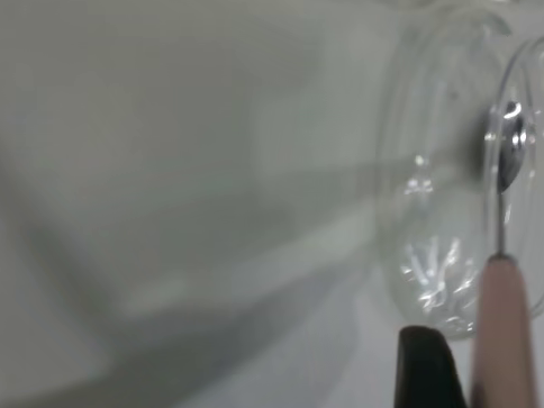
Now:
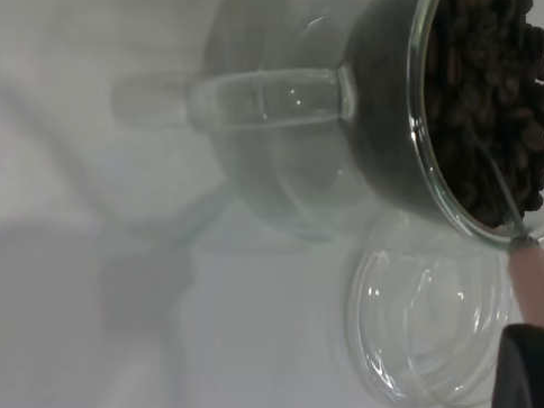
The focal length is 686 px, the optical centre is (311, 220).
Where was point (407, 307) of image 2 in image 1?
[419, 154]
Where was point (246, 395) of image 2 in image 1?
[230, 250]
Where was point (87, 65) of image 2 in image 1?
out of view
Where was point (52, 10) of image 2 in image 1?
out of view
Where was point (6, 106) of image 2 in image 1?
out of view
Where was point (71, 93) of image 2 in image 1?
out of view
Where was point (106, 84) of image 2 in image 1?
out of view
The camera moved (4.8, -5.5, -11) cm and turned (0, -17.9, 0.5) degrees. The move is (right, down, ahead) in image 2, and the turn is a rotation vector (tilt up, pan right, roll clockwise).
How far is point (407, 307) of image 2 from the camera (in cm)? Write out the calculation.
In image 1: (419, 154)
Lens distortion: small
Without the rotation = (419, 154) rotated by (0, 17.9, -0.5) degrees = (658, 145)
Parallax in x = 658 - 407 = 251 px
Pixels from centre = 658 - 311 = 347 px
Depth = (focal length × move right - pixels from centre × move ahead) / parallax = (686 × 4.8 - 347 × (-11)) / 251 = (3292.8 - (-3817)) / 251 = 7109.8 / 251 = 28.3 cm
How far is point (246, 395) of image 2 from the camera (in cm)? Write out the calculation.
In image 1: (230, 250)
Lens distortion: small
Without the rotation = (230, 250) rotated by (0, 17.9, -0.5) degrees = (447, 250)
Parallax in x = 447 - 246 = 201 px
Pixels from centre = 447 - 311 = 136 px
Depth = (focal length × move right - pixels from centre × move ahead) / parallax = (686 × 4.8 - 136 × (-11)) / 201 = (3292.8 - (-1496)) / 201 = 4788.8 / 201 = 23.8 cm
